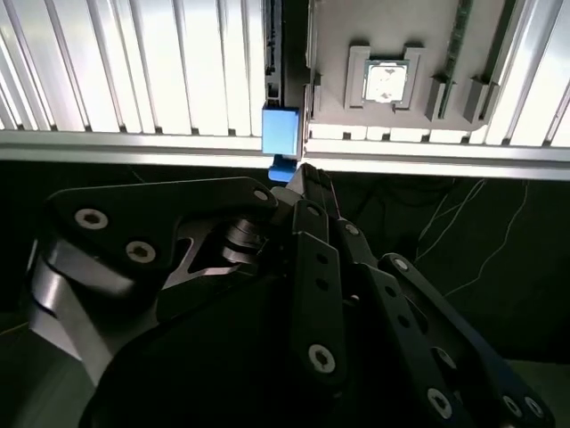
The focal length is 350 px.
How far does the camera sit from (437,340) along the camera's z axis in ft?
0.33

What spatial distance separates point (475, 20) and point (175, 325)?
1.106 feet

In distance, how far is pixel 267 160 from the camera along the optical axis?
0.38 metres

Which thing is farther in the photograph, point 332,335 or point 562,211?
point 562,211

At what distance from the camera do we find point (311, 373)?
0.201 feet

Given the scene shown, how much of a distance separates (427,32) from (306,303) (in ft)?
1.00

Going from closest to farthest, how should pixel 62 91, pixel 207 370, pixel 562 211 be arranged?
pixel 207 370 → pixel 62 91 → pixel 562 211

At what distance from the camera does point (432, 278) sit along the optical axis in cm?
154.3

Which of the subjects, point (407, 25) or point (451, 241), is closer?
point (407, 25)

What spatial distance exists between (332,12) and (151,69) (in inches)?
7.01

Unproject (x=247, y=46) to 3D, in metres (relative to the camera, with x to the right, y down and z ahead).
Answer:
(-0.034, -0.153, 0.323)

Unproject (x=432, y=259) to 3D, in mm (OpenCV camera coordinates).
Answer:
(628, 197, 1486)

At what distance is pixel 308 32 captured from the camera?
0.570 ft

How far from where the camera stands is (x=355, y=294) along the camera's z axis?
0.10 metres

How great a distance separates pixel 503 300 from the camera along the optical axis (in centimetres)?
160.3

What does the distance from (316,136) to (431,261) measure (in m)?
1.31

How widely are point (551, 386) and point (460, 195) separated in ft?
4.22

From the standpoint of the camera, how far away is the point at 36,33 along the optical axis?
0.33 metres

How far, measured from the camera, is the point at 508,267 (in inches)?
58.75

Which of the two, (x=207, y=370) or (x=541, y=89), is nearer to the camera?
(x=207, y=370)

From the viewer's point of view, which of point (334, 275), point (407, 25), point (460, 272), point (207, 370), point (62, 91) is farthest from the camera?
point (460, 272)

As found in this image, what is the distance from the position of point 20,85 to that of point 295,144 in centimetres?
33.3

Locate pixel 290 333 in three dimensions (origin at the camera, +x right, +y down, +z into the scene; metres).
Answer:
(0.001, 0.023, 0.067)
